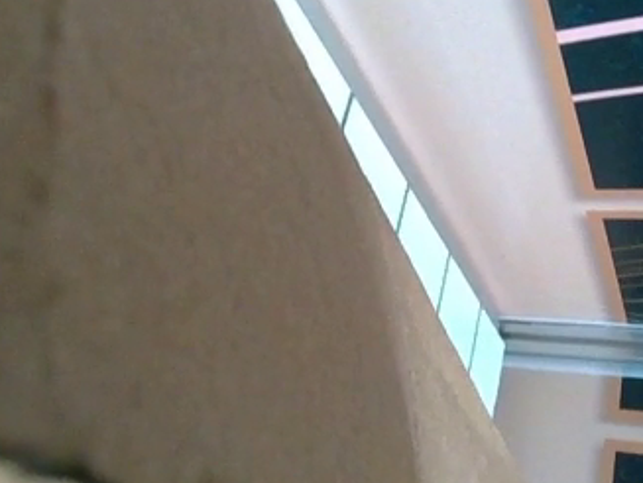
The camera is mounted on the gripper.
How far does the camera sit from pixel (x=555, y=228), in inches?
24.5 inches.
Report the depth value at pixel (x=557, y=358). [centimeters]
79.3 centimeters.
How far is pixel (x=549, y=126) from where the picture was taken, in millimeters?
504 millimeters.
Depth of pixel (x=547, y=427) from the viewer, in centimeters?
77.7 centimeters.
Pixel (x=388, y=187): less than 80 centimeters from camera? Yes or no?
Yes.
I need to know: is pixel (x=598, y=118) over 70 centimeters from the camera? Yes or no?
No.
